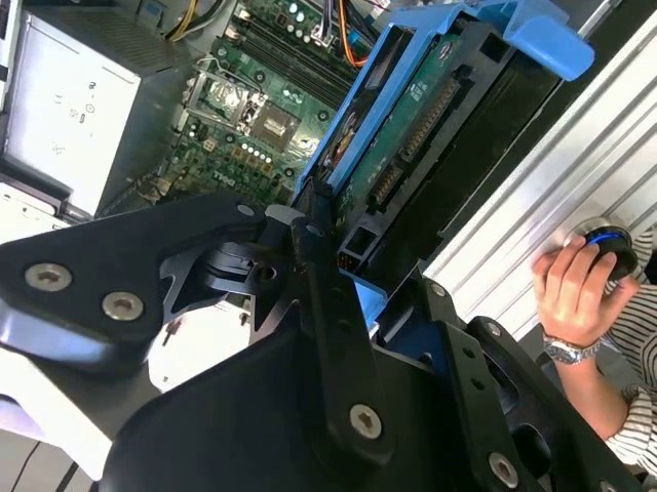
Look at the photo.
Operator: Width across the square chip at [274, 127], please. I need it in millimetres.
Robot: about 41mm
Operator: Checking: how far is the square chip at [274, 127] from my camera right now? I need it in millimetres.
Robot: about 437mm
